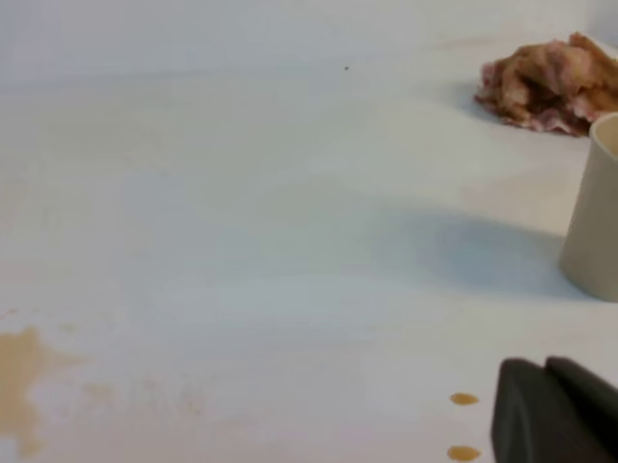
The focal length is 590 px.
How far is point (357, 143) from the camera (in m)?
0.479
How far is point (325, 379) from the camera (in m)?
0.301
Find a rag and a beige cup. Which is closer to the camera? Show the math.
Rag: pixel (550, 85), depth: about 49.6 cm
Beige cup: pixel (597, 207), depth: about 32.9 cm
Depths: 32.9 < 49.6
Answer: beige cup
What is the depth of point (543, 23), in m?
0.670
